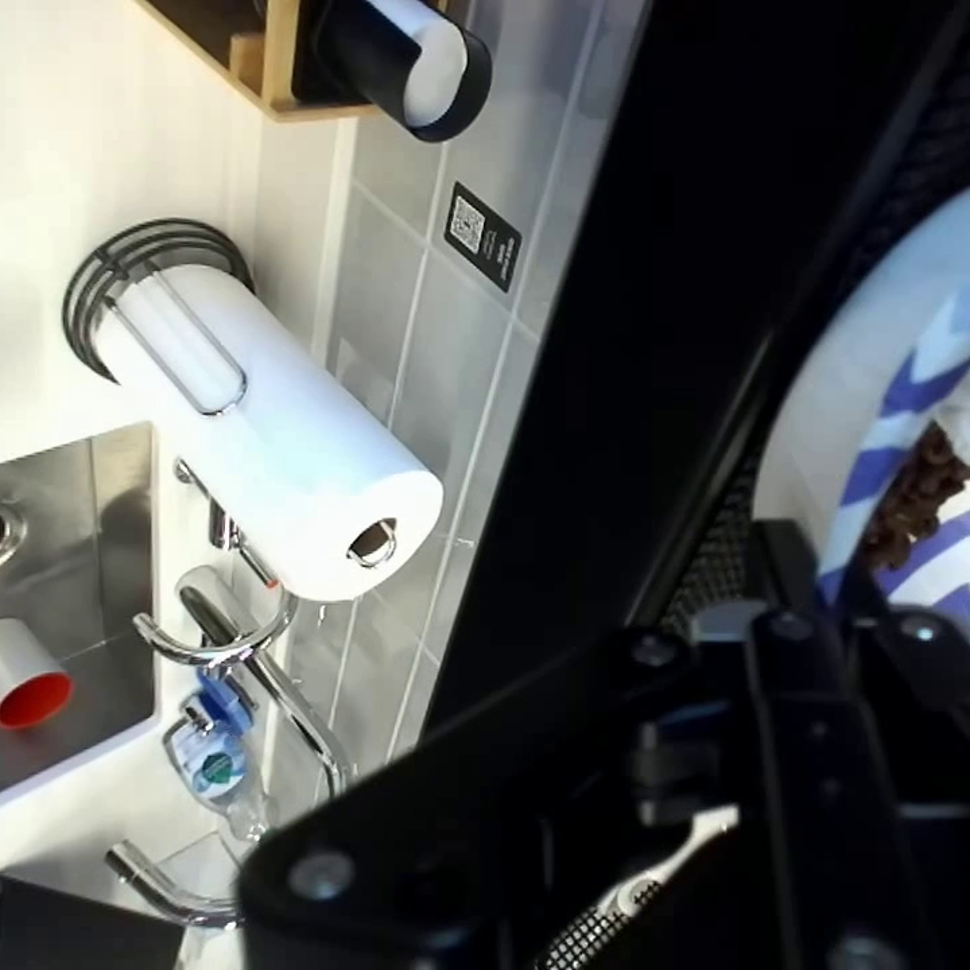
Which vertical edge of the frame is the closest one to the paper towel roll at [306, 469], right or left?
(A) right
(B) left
(B)

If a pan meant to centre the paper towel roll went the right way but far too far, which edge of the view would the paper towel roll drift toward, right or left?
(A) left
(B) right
(B)

